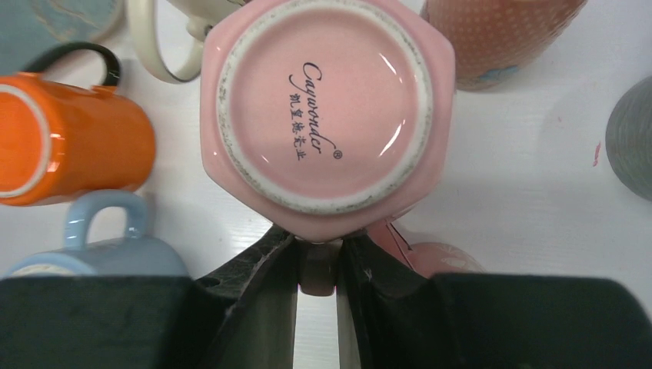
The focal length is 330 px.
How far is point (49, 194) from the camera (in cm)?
20.7
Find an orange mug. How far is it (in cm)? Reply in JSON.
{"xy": [78, 144], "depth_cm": 20.8}
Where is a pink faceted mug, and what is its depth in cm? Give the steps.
Position in the image: (329, 71)
Opposite edges: (201, 121), (450, 121)
Span in the image = 450 - 201 = 249 px
Real span ~ 5.5 cm
Distance = focal length * real span / span in the image = 330 * 5.5 / 249 = 7.3 cm
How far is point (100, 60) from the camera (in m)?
0.28
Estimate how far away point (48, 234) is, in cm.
29.9
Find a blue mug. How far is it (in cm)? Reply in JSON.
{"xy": [132, 255], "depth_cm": 23.8}
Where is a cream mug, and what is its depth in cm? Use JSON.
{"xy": [143, 32], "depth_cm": 18.2}
